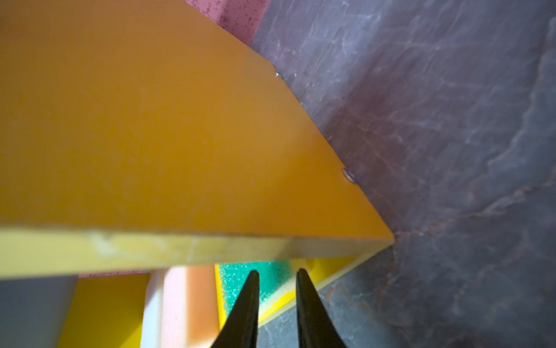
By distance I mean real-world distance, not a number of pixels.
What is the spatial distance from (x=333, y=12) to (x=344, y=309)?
194 mm

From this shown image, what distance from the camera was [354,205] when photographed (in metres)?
0.09

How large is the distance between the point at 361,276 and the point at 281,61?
0.19 metres

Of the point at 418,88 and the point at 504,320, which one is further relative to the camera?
the point at 418,88

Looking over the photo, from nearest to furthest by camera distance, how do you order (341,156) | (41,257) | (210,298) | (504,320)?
(41,257), (504,320), (341,156), (210,298)

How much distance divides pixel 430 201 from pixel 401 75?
63mm

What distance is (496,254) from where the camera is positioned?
67mm

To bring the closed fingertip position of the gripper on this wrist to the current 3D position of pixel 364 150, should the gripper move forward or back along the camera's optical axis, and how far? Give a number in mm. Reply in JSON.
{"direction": "forward", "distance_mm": 18}

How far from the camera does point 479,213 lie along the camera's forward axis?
72 mm

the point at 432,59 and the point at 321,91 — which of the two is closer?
the point at 432,59

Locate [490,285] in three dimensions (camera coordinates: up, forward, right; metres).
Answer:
(-0.037, 0.067, 0.074)

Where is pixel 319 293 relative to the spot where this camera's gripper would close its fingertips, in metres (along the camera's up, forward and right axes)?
(-0.019, 0.022, 0.028)

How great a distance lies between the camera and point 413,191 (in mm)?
90

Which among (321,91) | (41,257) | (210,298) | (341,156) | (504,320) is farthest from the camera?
(210,298)

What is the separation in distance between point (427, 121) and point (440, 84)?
1.6 centimetres

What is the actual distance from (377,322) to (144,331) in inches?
12.47

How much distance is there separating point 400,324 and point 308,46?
187 mm

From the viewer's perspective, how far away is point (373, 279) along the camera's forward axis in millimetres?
95

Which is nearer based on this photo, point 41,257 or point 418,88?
point 41,257

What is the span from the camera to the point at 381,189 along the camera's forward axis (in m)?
0.10

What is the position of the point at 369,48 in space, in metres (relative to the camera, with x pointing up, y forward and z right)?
(0.071, 0.123, 0.060)

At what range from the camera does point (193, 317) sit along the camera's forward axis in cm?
16.3

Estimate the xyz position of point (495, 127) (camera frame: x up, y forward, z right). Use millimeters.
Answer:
(15, 73, 83)

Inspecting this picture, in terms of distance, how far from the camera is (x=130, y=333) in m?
0.37

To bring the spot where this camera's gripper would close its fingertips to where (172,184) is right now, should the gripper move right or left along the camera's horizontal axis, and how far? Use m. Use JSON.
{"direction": "left", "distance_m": 0.019}

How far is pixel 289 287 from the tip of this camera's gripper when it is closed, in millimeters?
22

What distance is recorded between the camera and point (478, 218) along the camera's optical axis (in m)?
0.07
